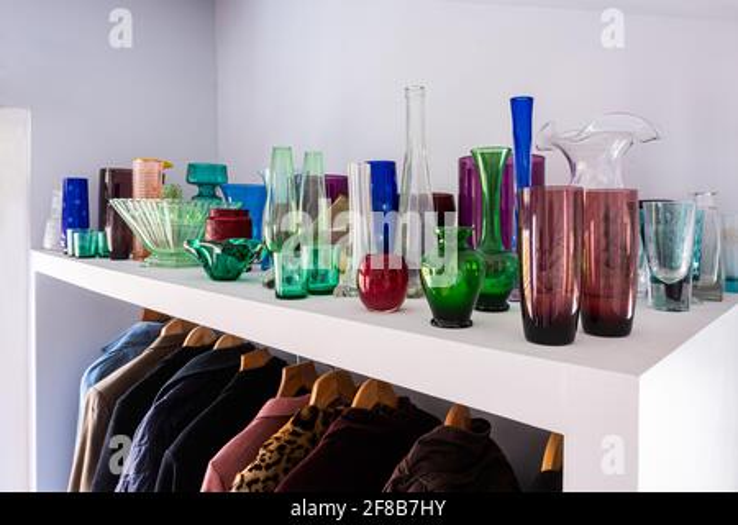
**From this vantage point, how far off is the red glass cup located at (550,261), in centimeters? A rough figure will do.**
89

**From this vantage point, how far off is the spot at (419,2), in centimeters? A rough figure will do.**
156

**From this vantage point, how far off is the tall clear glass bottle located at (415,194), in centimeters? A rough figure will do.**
119

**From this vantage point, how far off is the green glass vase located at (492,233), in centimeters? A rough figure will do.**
110

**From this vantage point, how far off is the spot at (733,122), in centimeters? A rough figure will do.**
118

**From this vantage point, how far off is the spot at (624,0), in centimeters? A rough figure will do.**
127

